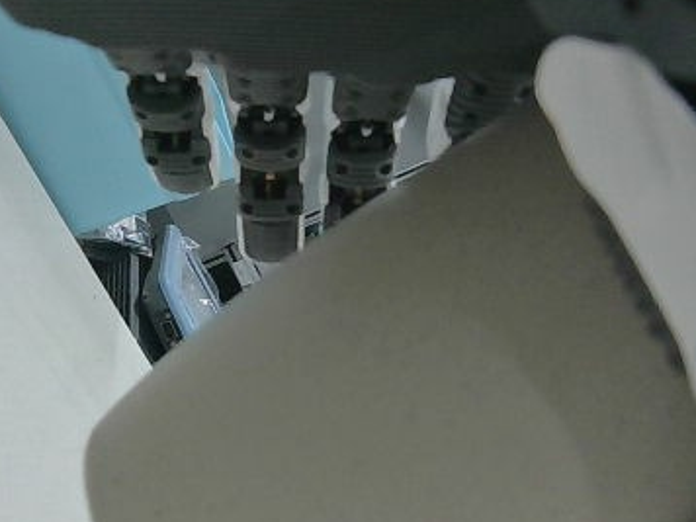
Of pixel 390,395 and pixel 182,2, the shallower in depth is pixel 182,2.
Relative to the camera, pixel 366,435 sits at a depth of 4 inches.
Relative to the camera, pixel 276,509 sits at a depth of 5 inches.
From where the picture was taken, pixel 184,147 is about 8 inches away.
From the lens, pixel 495,427 is about 4 inches away.
In camera coordinates, pixel 169,249 has a depth of 34 inches.
